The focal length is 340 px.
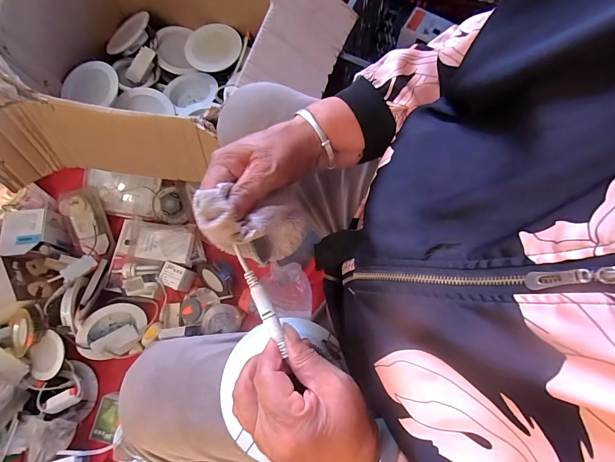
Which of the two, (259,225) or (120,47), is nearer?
(259,225)

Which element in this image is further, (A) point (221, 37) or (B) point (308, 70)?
(A) point (221, 37)

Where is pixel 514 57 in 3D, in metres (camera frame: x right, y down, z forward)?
(0.112, -0.094, 0.186)

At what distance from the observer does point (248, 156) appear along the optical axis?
0.281m

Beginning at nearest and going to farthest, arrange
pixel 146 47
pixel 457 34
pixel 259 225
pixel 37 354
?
pixel 259 225
pixel 457 34
pixel 37 354
pixel 146 47

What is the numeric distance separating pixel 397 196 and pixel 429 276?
0.214 ft

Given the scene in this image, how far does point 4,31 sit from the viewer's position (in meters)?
0.630

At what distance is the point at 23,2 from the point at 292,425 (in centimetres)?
90.6

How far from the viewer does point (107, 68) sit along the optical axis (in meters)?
0.769

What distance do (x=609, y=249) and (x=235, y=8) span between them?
2.823 ft

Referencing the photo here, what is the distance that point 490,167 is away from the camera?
20.4 centimetres

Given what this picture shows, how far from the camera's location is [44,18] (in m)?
0.715

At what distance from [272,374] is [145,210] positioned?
0.751 metres

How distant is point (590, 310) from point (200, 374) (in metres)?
0.319

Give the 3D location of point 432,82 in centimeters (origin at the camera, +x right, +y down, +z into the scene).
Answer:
(11.8, -13.9, 32.1)

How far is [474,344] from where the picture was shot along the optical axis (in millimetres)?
176

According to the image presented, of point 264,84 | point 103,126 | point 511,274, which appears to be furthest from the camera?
point 103,126

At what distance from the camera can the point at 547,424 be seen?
0.163 m

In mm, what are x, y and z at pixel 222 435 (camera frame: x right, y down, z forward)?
(-80, 193, 324)

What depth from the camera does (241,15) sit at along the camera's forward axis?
2.585 ft

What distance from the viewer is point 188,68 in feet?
2.830

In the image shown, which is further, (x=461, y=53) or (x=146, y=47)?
(x=146, y=47)

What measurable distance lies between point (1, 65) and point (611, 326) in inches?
33.77
